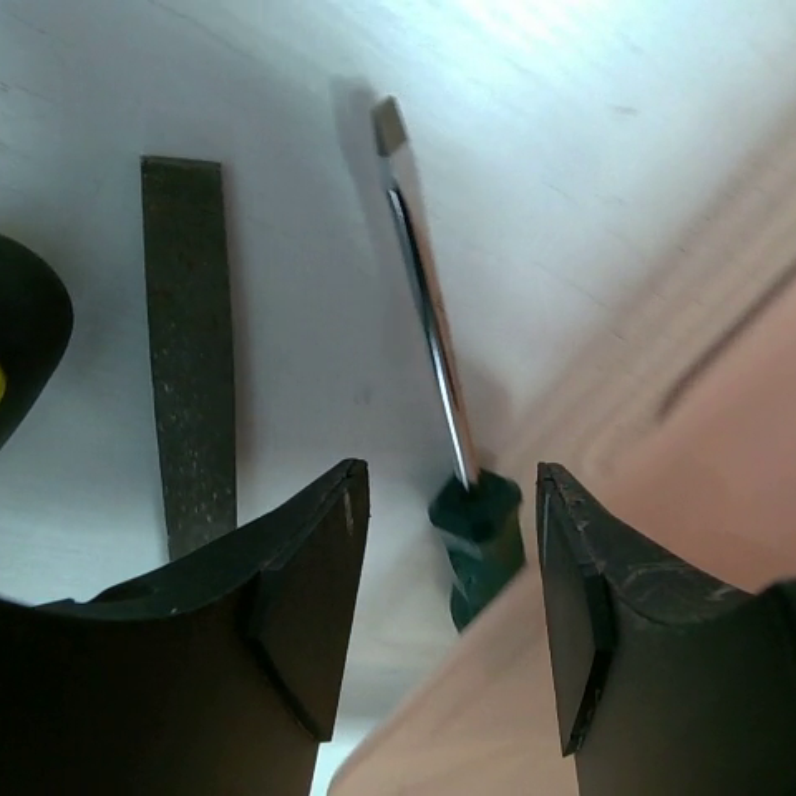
Q: Suppose the dark flat strip seen at 188,357 is pushed on its left side, camera view. Does it slide toward the green-handled screwdriver seen at 473,539?
A: yes
Q: Which of the dark flat strip seen at 188,357 or the green-handled screwdriver seen at 473,539 does not have the other one to its right, from the camera's view?
A: the green-handled screwdriver
